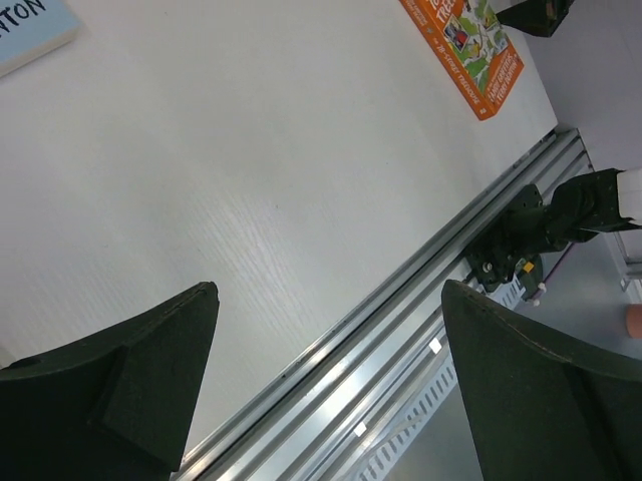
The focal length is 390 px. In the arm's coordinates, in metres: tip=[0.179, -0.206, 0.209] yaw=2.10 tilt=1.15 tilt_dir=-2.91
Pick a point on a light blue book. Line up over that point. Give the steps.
Light blue book: at (34, 25)
Spot straight below the gripper: (197, 304)
Offset right in the image ≈ -0.123 m
Offset up in the image ≈ 0.176 m
Image right, in the arm's axes = (cos(yaw), sin(yaw)) = (cos(2.10), sin(2.10)) = (-0.505, 0.863)
Image up, in the arm's axes = (-sin(yaw), cos(yaw)) = (-0.863, -0.505)
Move = offset right × image right + offset up × image up = -0.123 × (-0.505, 0.863) + 0.176 × (-0.863, -0.505) = (-0.090, -0.195) m
Goal = tip + move = (0.179, -0.206) + (-0.090, -0.195) = (0.089, -0.401) m
Distance to move = √((-0.090)² + (-0.195)²) = 0.215 m
Lined up already (within 0.02 m)? 0.215 ≥ 0.02, so no
